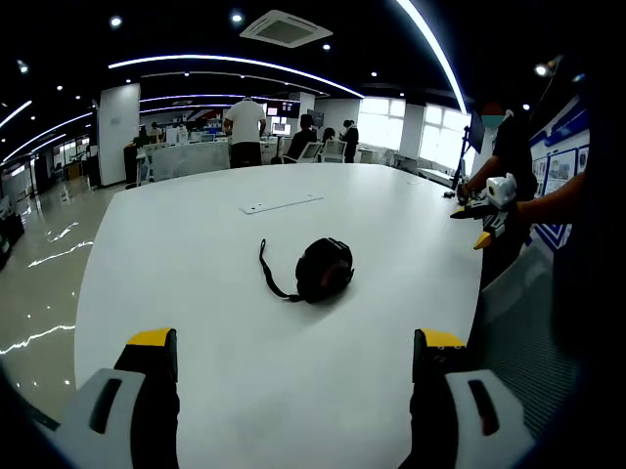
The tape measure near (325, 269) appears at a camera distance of 274 millimetres.
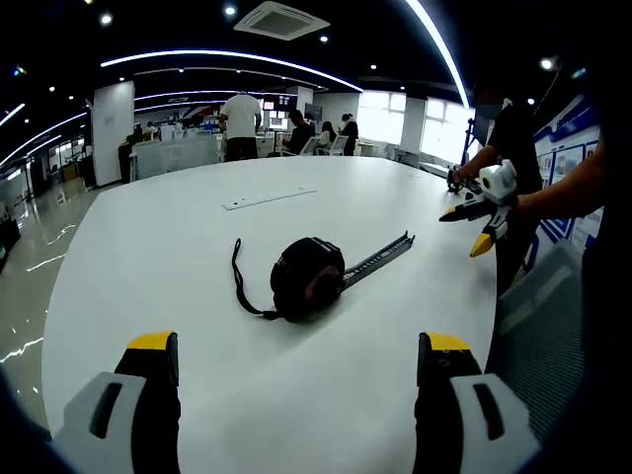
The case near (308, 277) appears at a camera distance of 204 millimetres.
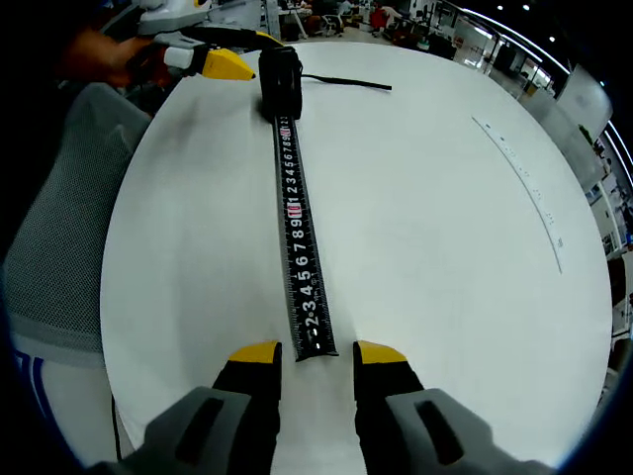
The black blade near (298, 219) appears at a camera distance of 153 millimetres.
